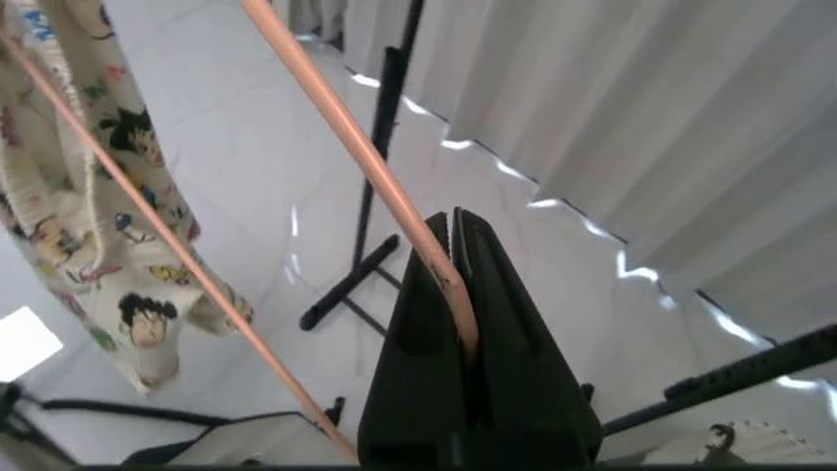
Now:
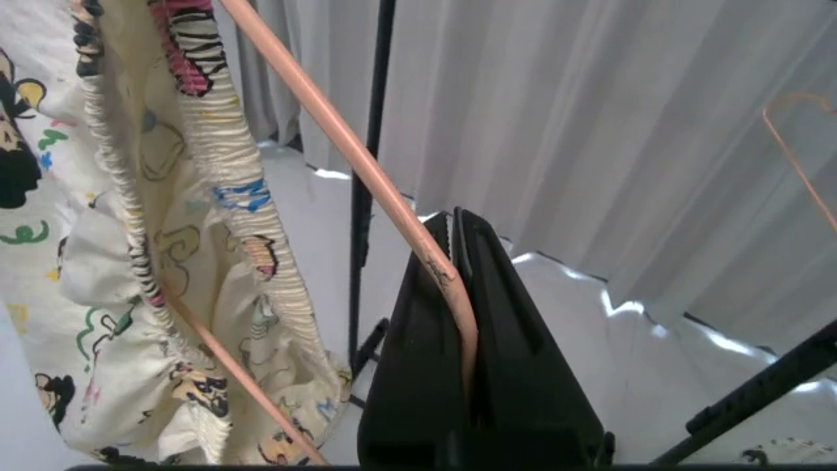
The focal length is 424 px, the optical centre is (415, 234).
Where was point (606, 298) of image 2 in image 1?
[621, 260]
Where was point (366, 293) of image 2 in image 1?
[382, 208]
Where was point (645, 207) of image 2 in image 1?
[687, 173]
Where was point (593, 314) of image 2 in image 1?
[604, 272]
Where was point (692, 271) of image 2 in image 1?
[718, 249]
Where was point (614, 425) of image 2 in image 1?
[596, 379]
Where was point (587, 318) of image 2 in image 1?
[598, 275]
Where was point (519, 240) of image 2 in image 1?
[547, 184]
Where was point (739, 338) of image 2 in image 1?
[746, 325]
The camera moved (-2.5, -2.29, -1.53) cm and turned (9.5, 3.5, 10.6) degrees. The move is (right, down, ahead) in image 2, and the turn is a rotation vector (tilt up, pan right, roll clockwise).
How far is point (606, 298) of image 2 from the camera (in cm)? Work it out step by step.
Match in image 1: (621, 260)
Lens distortion: small
Corrected for the turn = (621, 260) rotated by (-9.5, -3.5, -10.6) degrees = (601, 294)
Parallax in x = 601 − 606 = -5 px, too small to triangulate
Depth ≈ 156.6 cm
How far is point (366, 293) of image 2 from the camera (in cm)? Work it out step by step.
Match in image 1: (382, 208)
Lens distortion: small
Corrected for the turn = (382, 208) rotated by (-9.5, -3.5, -10.6) degrees = (358, 287)
Parallax in x = 358 − 366 = -8 px, too small to triangulate
Depth ≈ 143.4 cm
